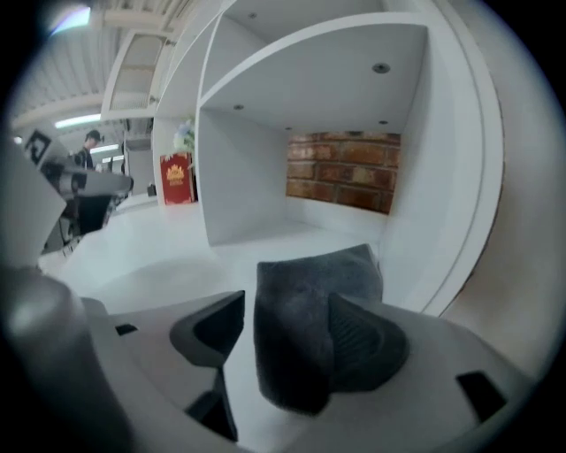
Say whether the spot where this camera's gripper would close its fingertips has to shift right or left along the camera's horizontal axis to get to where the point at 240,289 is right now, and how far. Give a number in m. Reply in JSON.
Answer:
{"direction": "left", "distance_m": 0.045}

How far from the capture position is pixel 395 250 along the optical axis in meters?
0.136

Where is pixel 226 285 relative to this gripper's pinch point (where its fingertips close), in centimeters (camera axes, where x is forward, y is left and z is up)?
(4.1, 6.4, -1.9)

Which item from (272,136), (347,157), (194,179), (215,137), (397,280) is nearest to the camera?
(397,280)

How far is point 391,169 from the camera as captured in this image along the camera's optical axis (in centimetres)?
26.5

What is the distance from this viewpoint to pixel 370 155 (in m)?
0.282

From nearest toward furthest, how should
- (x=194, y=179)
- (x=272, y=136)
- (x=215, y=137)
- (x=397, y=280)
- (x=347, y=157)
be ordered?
(x=397, y=280) < (x=215, y=137) < (x=272, y=136) < (x=347, y=157) < (x=194, y=179)

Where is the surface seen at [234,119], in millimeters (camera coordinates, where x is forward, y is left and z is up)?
(183, 85, 183)

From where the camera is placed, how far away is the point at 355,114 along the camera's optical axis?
0.489 feet

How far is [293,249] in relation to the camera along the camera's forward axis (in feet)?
0.761

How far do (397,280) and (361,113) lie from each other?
0.219 m

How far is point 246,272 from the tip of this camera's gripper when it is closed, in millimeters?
80

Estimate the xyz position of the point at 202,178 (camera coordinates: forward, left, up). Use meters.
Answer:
(0.176, 0.125, 0.073)

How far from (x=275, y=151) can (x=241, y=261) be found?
0.249 meters

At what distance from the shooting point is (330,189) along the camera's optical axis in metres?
0.372

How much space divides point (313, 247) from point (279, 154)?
23.2 centimetres

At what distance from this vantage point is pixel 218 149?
18.2 centimetres

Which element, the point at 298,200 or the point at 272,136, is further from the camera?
the point at 298,200

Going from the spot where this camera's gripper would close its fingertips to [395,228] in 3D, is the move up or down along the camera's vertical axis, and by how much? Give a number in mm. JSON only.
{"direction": "up", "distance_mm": 50}

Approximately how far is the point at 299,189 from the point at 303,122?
230 millimetres

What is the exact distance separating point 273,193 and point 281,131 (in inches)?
5.88

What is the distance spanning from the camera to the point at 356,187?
0.327 m

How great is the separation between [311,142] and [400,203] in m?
0.310

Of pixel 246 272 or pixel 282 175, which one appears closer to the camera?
pixel 246 272

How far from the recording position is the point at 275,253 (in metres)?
0.220

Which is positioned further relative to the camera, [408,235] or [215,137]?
[215,137]

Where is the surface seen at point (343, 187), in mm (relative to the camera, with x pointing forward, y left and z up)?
(348, -165, 110)
